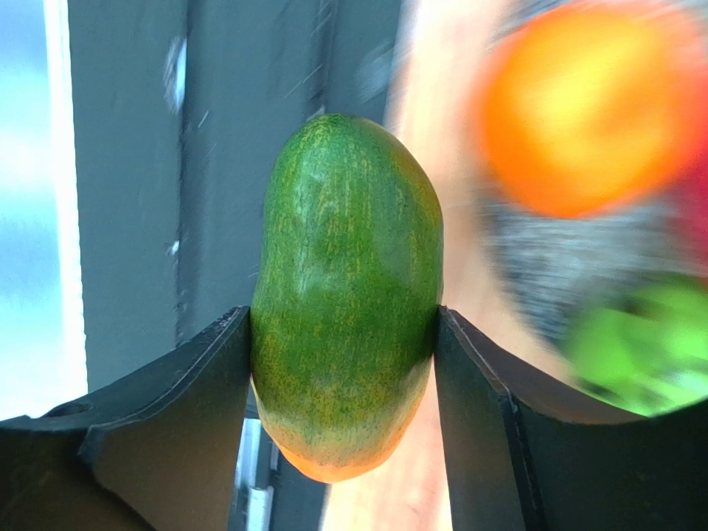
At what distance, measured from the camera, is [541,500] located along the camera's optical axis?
0.064m

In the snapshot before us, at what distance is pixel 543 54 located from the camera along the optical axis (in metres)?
0.159

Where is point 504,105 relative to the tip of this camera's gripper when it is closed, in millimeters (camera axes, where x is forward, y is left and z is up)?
(18, -58, 73)

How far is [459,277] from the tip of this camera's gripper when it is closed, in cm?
12.4

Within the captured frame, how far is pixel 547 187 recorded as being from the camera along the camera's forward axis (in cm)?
17.5

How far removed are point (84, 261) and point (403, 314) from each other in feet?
0.709

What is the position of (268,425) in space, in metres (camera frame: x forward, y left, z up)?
(0.140, 0.025, -0.047)

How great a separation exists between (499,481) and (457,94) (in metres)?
0.192

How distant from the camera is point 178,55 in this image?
0.228 m

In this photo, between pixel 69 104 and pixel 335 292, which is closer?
pixel 335 292

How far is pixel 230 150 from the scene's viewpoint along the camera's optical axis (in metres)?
0.243

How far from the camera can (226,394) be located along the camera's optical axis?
112 millimetres

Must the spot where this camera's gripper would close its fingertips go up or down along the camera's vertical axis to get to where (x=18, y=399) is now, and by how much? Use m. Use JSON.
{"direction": "down", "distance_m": 0.071}

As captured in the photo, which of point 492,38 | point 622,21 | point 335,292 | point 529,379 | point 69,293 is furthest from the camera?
point 69,293

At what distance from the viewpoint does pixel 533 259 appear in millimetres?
240

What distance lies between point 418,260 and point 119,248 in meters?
0.198

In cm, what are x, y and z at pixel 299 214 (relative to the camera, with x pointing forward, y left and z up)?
(12.4, 1.4, 1.3)

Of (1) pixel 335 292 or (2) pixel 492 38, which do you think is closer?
(1) pixel 335 292

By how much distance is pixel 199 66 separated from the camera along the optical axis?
229 mm

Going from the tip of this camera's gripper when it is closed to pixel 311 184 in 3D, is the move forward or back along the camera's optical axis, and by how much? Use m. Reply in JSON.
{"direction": "back", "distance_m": 0.026}

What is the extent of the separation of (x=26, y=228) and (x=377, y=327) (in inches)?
9.41

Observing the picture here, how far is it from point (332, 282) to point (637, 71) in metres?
0.125

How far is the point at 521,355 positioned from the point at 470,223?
82 mm

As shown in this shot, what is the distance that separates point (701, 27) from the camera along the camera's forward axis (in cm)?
20.3

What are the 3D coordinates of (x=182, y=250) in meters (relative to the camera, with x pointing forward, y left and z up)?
(0.260, 0.095, 0.008)

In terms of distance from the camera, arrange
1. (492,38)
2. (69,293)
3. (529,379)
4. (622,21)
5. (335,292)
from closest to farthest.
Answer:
(529,379) < (335,292) < (622,21) < (492,38) < (69,293)

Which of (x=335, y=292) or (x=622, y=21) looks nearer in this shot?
(x=335, y=292)
